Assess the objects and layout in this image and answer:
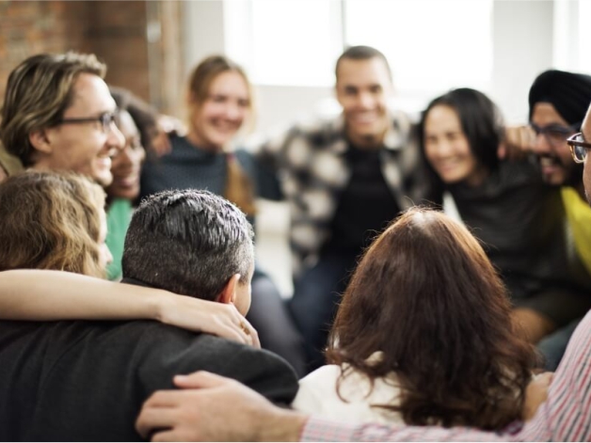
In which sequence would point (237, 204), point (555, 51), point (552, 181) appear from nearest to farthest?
point (552, 181)
point (237, 204)
point (555, 51)

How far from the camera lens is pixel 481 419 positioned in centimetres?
139

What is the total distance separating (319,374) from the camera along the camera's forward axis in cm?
151

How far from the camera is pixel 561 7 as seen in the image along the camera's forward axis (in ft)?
14.5

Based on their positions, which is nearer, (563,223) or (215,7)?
(563,223)

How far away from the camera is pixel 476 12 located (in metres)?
4.84

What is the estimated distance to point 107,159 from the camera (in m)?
2.72

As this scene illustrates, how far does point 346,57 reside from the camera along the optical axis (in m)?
3.21

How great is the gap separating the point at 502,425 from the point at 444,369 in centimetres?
13

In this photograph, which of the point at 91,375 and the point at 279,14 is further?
the point at 279,14

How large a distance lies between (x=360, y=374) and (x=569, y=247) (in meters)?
1.64

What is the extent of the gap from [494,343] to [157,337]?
1.93 feet

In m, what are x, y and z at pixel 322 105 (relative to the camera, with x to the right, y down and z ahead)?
(0.17, -0.73, 5.24)

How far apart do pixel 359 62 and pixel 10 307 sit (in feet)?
6.37

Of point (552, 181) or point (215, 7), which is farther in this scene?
point (215, 7)

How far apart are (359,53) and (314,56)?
2.25m

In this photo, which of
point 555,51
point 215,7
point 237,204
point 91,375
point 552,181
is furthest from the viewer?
point 215,7

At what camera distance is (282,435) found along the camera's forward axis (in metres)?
1.41

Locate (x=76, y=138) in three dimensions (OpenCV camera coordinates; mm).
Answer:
(-692, -262, 2638)

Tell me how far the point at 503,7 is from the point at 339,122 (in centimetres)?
169

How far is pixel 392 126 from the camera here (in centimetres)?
325

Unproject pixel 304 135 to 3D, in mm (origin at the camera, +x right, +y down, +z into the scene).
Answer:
(36, -347, 3373)

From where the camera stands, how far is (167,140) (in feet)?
10.9
